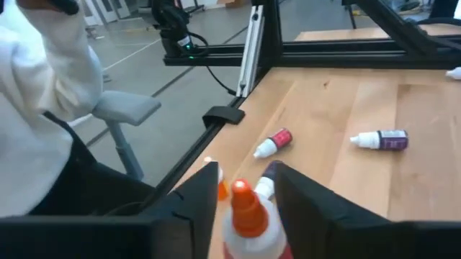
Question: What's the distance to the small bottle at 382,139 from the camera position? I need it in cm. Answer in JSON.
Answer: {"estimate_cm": 22.3}

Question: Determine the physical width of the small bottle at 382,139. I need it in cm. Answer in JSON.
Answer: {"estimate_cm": 1.8}

